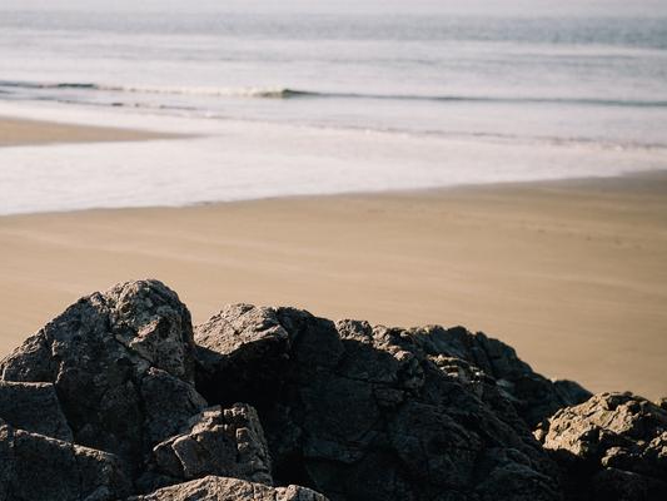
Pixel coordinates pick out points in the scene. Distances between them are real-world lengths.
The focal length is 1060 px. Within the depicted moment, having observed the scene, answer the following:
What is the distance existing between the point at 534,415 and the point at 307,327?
2.00m

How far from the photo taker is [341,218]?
16680 mm

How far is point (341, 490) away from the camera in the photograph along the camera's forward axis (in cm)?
533

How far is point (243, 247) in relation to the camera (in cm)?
1426

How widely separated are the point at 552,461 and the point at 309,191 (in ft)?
45.2

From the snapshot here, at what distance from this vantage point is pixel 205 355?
557cm

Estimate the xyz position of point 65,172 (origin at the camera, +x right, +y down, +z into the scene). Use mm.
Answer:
(-5254, -1541, 20534)

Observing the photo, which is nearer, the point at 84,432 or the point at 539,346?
the point at 84,432

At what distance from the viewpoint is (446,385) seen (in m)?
5.81

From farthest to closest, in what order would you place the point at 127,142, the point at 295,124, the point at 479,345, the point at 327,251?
the point at 295,124, the point at 127,142, the point at 327,251, the point at 479,345

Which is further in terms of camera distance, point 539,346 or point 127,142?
point 127,142

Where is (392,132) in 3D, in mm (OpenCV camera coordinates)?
(1674, -3405, 30982)

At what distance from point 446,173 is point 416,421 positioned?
56.2 feet

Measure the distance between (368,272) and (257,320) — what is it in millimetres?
7589

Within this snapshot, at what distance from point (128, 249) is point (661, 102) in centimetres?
3145

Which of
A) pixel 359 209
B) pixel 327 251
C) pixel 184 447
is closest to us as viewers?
pixel 184 447

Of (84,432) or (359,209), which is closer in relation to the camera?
(84,432)

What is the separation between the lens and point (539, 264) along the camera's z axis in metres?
14.1

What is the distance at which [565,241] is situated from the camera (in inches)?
616

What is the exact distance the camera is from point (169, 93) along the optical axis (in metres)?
43.6

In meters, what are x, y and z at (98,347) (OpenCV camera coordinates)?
(-1.16, 0.48, 5.18)

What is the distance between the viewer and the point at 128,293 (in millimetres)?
5423

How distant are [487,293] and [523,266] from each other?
1577mm
